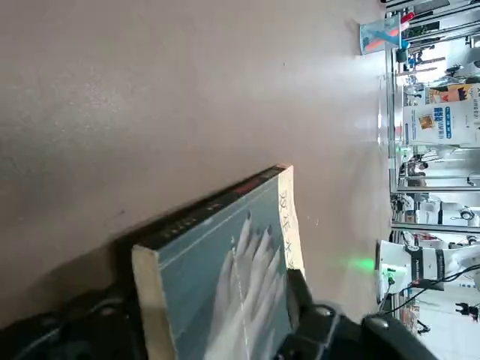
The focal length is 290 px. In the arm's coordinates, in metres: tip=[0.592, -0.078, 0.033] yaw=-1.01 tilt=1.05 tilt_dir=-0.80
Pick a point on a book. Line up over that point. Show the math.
Book: pixel (224, 247)
Going straight down, the gripper lands at: (220, 277)
Gap right in the image ≈ 0.005 m
Gap up in the image ≈ 0.016 m
Image right, in the arm's axes = (cos(yaw), sin(yaw)) = (cos(-1.01), sin(-1.01)) = (0.532, -0.847)
Image up, in the arm's axes = (-sin(yaw), cos(yaw)) = (0.847, 0.532)
Move = gap right × image right + gap up × image up = 0.005 × (0.532, -0.847) + 0.016 × (0.847, 0.532) = (0.016, 0.004) m
Target = tip + move = (0.592, -0.078) + (0.016, 0.004) = (0.608, -0.074) m
Distance to move = √(0.016² + 0.004²) = 0.016 m
Lined up to begin with (within 0.02 m)? 0.016 < 0.02, so yes
